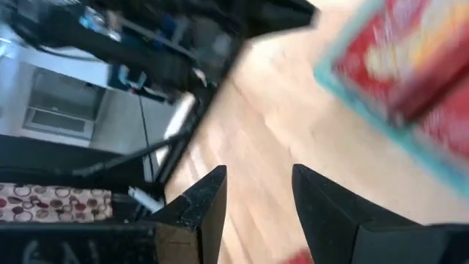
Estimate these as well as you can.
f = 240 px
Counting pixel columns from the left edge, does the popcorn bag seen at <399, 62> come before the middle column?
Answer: no
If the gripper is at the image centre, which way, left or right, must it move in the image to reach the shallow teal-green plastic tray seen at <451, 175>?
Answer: right
